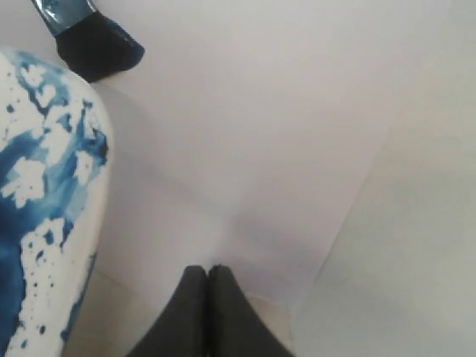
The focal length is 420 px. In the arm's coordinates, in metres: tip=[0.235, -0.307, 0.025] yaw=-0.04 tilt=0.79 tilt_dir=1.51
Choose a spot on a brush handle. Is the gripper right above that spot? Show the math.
Brush handle: at (60, 14)
Spot straight below the gripper: (207, 303)
Offset right in the image ≈ -0.057 m
Offset up in the image ≈ 0.111 m
Image right, in the arm's axes = (cos(yaw), sin(yaw)) = (cos(-0.04), sin(-0.04)) = (0.999, -0.040)
Image up, in the arm's axes = (-sin(yaw), cos(yaw)) = (0.040, 0.999)
Move = offset right × image right + offset up × image up = -0.057 × (0.999, -0.040) + 0.111 × (0.040, 0.999) = (-0.053, 0.113) m
New position = tip + move = (0.235, -0.307) + (-0.053, 0.113) = (0.182, -0.194) m
Length of the move = √((-0.053)² + 0.113²) = 0.125 m
Lined up (within 0.02 m)? 0.125 ≥ 0.02, so no
